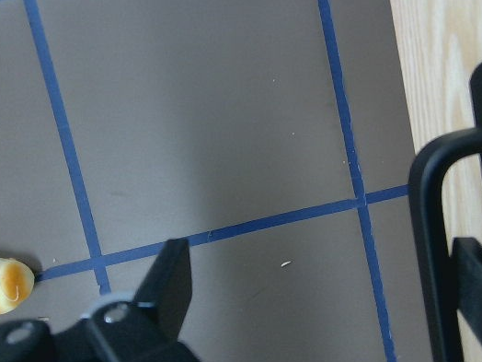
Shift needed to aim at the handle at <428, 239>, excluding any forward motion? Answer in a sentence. Aligning the claw with the handle at <428, 239> in the gripper's own frame takes 3.5 centimetres right and 1.2 centimetres up.
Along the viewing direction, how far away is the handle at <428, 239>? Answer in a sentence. The picture puts the handle at <428, 239> at a depth of 14.0 centimetres.
